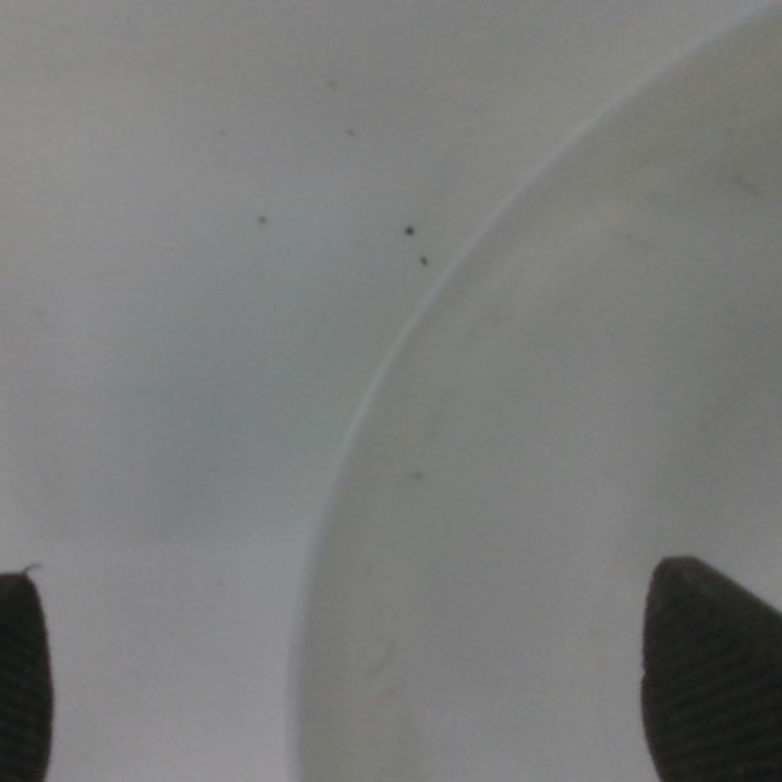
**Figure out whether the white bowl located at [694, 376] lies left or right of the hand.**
I'm going with right.

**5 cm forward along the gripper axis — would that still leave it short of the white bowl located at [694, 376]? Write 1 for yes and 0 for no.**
0

